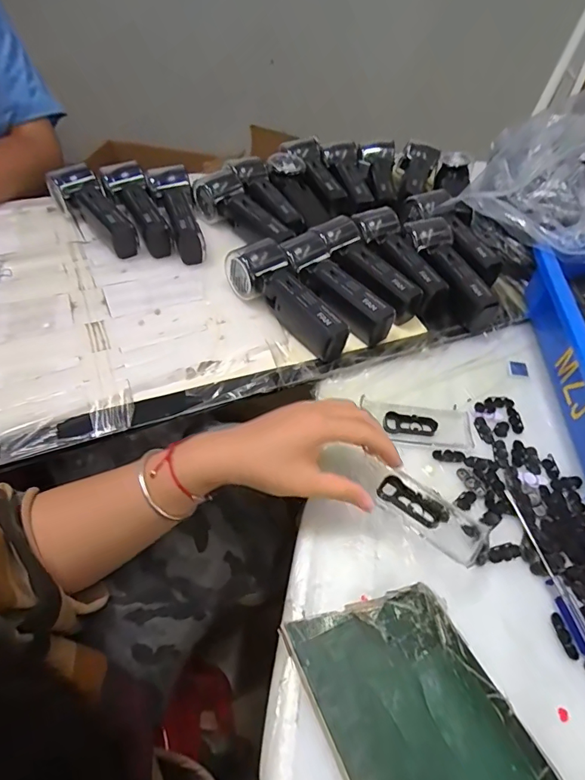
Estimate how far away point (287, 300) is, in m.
0.46
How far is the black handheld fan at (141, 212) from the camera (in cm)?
56.5
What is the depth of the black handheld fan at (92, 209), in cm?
56.3
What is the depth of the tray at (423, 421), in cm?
42.5
